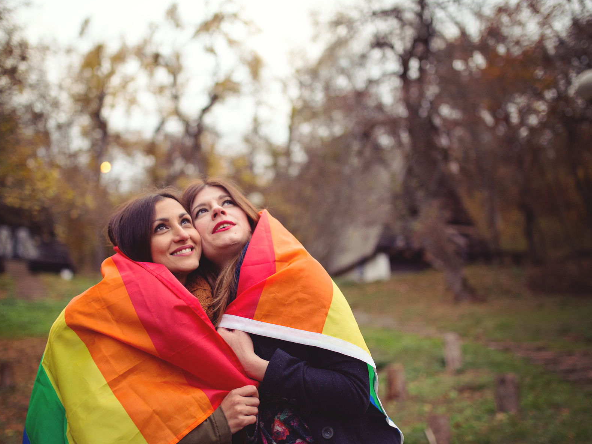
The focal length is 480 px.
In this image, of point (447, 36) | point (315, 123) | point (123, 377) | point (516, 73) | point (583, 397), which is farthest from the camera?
point (315, 123)

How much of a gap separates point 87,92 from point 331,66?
393 inches

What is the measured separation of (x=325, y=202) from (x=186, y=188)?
1677 centimetres

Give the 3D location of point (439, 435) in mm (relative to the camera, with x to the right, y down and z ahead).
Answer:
(1729, 2585, 5929)

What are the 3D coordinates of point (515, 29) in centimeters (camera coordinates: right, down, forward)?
(631, -555, 1452)

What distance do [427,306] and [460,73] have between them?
28.1 ft

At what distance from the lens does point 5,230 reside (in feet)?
86.1

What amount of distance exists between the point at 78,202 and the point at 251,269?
1205cm

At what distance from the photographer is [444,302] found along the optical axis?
740 inches

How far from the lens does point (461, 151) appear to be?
23.1 meters

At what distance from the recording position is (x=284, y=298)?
207cm

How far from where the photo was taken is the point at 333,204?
1939cm

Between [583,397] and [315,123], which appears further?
[315,123]

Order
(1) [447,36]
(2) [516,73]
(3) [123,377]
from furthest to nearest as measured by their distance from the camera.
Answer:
(1) [447,36] → (2) [516,73] → (3) [123,377]

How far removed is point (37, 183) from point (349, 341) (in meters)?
10.3

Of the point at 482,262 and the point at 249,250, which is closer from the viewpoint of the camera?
the point at 249,250

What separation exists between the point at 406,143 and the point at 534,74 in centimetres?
618

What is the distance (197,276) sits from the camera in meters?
2.52

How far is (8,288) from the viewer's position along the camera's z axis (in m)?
21.0

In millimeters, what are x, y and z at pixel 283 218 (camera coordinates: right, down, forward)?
(-515, -132, 19546)

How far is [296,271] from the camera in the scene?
2133 mm

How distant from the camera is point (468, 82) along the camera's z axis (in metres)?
17.7

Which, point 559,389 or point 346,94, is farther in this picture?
point 346,94
